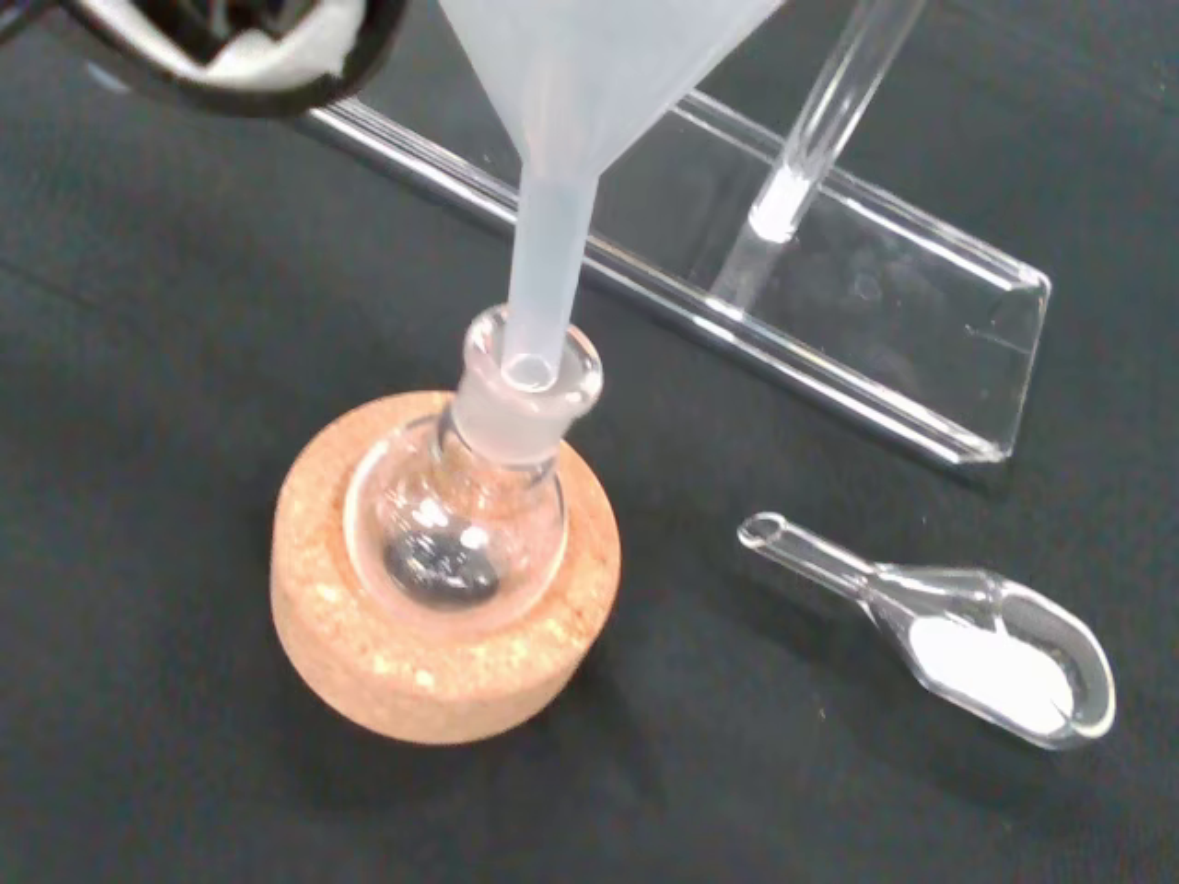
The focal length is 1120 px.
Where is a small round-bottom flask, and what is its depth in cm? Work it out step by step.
Location: (455, 529)
Edges: (373, 447), (561, 494)
Size in the image = sqrt((561 - 373)^2 + (494 - 447)^2) = 194 px
Actual size ≈ 4.2 cm
Distance from the camera = focal length * actual size / size in the image = 1120 * 4.2 / 194 = 24.2 cm
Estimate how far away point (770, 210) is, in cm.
37.1
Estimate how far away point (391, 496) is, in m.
0.239
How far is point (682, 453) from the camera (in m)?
0.323
